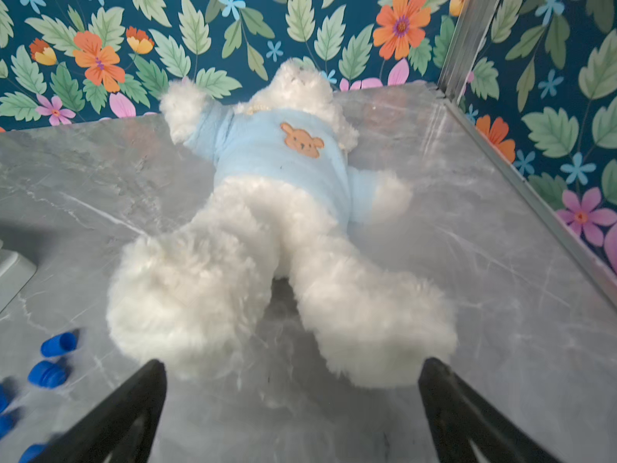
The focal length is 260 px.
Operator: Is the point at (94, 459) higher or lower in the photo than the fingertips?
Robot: Lower.
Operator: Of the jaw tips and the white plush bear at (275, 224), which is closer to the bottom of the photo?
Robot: The jaw tips.
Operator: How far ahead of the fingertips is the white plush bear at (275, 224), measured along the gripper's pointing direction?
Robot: 9.0 centimetres.
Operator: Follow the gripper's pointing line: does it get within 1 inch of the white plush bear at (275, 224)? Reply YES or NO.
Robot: YES.
